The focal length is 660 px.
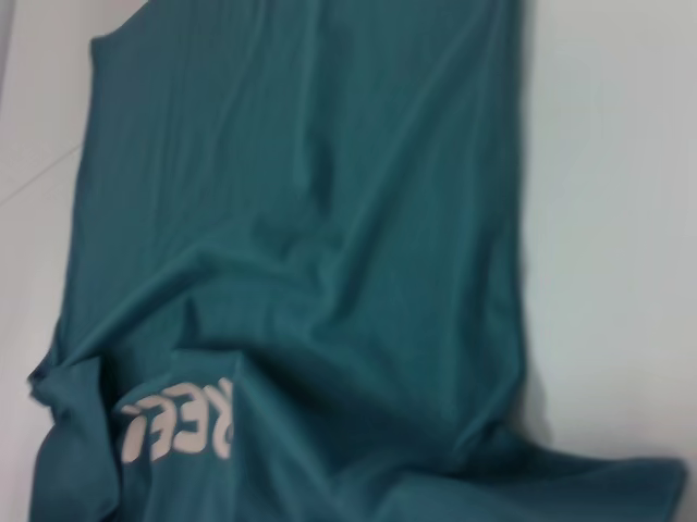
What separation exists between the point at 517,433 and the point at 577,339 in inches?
1.88

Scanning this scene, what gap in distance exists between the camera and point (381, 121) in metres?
0.383

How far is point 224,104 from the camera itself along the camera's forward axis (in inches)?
20.30

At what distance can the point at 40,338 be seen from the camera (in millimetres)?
691

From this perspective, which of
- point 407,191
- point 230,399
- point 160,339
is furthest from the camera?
point 160,339

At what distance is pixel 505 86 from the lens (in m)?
0.328

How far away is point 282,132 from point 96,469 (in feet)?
0.942

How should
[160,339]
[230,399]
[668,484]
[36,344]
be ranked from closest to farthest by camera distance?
1. [668,484]
2. [230,399]
3. [160,339]
4. [36,344]

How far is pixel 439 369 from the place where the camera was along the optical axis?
1.018ft

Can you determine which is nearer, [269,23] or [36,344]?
[269,23]

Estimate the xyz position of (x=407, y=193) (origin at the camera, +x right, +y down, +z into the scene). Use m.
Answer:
(0.028, -0.038, 0.351)

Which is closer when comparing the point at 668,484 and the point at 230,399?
the point at 668,484

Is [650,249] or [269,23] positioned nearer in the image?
[650,249]

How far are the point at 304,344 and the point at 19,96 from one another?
30.10 inches

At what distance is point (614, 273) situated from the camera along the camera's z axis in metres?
0.270

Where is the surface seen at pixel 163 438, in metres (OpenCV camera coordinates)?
(-0.135, 0.123, 0.468)

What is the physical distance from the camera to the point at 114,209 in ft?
2.006

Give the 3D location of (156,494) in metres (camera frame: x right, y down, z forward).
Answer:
(-0.136, 0.158, 0.456)

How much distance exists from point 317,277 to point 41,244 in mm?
495

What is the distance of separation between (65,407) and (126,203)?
7.17 inches

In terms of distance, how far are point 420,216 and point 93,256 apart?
39.8cm

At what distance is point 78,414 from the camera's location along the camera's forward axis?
528mm

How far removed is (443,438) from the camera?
0.300 metres
